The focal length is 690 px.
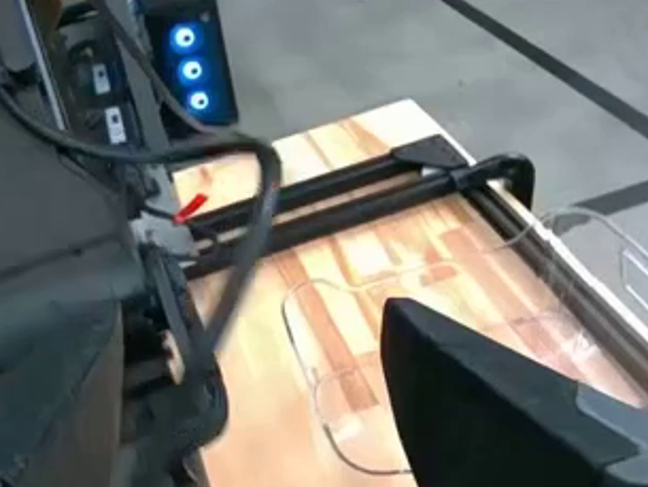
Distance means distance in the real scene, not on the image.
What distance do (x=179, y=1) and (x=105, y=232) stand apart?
2.04 metres

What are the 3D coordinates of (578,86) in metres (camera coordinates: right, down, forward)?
(0.824, -0.523, 2.440)

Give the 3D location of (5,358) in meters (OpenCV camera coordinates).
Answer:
(-0.102, 0.037, 0.209)

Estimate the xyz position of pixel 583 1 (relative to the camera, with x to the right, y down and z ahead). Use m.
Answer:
(0.992, -0.949, 2.867)

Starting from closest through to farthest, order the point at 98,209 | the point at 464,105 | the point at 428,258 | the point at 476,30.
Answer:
the point at 98,209 → the point at 428,258 → the point at 464,105 → the point at 476,30

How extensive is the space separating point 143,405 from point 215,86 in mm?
2152

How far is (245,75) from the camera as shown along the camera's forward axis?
2.72 meters

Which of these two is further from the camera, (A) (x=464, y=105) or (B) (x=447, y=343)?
(A) (x=464, y=105)

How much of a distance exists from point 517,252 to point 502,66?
2.04 meters

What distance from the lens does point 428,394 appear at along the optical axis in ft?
0.31

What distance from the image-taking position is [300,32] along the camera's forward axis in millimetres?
2945

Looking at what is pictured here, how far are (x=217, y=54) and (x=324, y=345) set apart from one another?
5.757 feet

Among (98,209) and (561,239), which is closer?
(98,209)

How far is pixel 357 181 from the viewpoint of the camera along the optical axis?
0.77m

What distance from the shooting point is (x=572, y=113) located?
91.79 inches

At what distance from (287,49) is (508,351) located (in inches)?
113.28

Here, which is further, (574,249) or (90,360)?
(574,249)

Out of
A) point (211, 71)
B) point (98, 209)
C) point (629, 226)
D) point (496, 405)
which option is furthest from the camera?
point (211, 71)

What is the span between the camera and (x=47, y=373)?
7.6cm

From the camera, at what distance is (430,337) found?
0.305ft

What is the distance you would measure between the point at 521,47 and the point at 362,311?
226.2cm

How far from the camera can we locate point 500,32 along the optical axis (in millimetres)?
2760

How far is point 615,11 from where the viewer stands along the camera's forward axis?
9.122 ft
